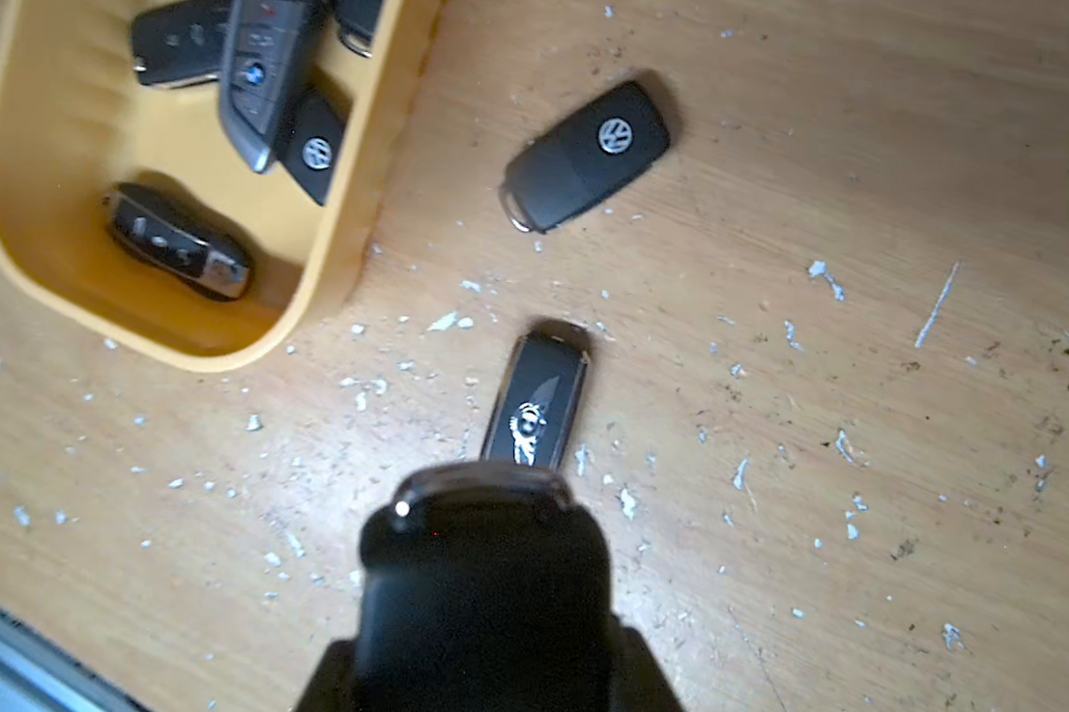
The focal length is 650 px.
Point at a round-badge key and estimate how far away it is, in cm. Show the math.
Location: (589, 156)
Endpoints: (507, 210), (659, 109)
Size in the image = √((659 - 507)² + (210 - 109)²) = 182 px
Physical size ≈ 6.8 cm
Depth = focal length · physical size / size in the image = 650 · 6.8 / 182 = 24.3 cm
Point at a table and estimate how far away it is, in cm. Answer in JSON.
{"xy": [927, 429], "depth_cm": 24.0}
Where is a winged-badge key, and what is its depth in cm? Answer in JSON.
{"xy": [535, 407], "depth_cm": 25.9}
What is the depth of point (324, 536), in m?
0.30
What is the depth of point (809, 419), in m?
0.25
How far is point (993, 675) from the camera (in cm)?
23.7
